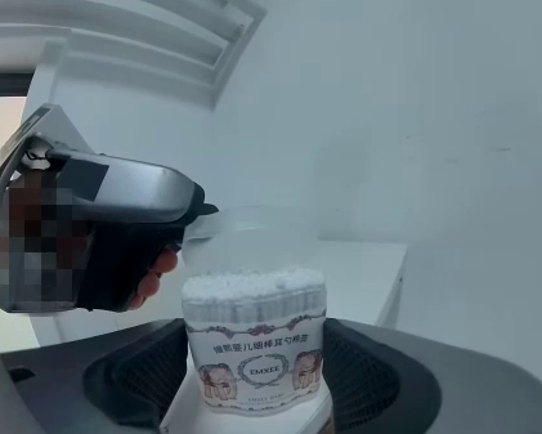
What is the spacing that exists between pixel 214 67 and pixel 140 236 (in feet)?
4.988

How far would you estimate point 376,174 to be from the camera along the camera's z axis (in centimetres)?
57.1

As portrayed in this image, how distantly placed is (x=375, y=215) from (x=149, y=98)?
1.212 m

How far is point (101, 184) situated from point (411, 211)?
2.144 feet

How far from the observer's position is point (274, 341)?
71 mm

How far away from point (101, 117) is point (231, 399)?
115.4 centimetres

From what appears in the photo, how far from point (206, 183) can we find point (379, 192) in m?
0.906

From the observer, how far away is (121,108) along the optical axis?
76.0 centimetres

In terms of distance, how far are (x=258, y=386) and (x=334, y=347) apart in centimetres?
3.9

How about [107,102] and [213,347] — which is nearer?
[213,347]

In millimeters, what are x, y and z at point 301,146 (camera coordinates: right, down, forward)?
(123, -280, 747)

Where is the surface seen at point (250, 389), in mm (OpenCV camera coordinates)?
(-8, 78, 70)

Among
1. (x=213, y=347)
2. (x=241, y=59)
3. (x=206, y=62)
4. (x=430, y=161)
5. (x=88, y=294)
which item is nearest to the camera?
(x=213, y=347)

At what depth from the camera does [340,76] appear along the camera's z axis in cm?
61.1

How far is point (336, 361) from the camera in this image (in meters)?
0.072

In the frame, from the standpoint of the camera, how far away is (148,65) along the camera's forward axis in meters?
0.847

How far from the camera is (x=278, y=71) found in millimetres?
792

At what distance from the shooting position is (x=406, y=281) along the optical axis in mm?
512

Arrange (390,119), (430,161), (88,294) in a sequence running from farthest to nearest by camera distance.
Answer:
(390,119), (430,161), (88,294)

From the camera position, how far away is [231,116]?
1.035 m

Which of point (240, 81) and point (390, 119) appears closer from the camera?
point (390, 119)

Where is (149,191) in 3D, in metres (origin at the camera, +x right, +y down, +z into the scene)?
(-0.050, -0.011, 0.072)

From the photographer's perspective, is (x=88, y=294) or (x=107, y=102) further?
(x=107, y=102)
